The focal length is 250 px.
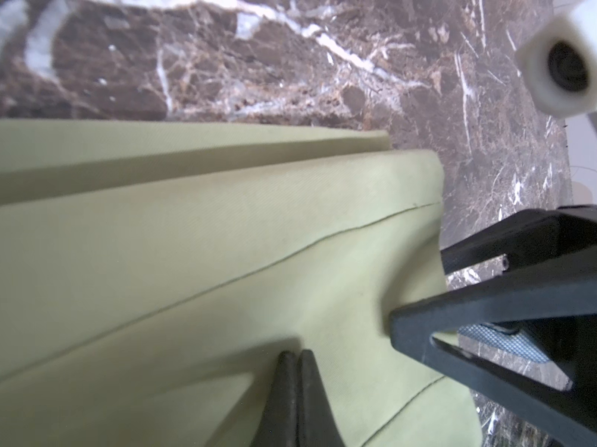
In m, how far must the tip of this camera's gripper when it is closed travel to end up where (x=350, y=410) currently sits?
0.034

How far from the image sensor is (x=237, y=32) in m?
0.094

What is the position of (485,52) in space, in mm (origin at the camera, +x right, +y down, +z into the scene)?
(157, -135, 213)

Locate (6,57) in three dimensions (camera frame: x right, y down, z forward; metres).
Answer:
(-0.072, -0.038, 0.061)

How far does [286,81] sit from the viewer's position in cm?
10.5

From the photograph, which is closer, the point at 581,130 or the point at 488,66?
the point at 488,66

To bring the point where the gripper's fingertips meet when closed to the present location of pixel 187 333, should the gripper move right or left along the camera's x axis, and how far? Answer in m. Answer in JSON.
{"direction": "left", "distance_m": 0.030}

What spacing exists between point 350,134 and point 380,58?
0.055 m

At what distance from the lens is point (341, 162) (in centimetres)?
10.7

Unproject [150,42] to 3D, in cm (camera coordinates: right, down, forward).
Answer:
(-4.7, -5.3, 7.8)

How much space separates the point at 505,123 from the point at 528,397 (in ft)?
0.771

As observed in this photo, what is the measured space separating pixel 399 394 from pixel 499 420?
0.180m

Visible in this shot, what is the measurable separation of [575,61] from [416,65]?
85 mm

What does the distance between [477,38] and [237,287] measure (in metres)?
0.261

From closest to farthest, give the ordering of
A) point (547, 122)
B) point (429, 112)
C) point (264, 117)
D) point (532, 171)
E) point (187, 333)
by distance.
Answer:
point (187, 333)
point (264, 117)
point (429, 112)
point (532, 171)
point (547, 122)

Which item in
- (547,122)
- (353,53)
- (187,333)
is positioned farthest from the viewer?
(547,122)

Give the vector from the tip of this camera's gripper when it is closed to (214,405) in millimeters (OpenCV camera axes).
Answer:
(-24, 2, -16)

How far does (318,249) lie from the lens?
0.097 meters

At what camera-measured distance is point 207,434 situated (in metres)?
0.077

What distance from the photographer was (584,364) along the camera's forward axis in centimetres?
8.6

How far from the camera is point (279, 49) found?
4.08 inches

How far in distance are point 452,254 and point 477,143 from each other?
0.413ft

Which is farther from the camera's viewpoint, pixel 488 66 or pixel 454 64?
pixel 488 66

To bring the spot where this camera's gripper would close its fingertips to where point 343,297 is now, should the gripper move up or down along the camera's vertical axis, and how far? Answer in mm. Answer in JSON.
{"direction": "up", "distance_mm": 22}

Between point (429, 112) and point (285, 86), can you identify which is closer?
point (285, 86)

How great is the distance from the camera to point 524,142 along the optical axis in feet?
0.854

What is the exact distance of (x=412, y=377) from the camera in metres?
0.118
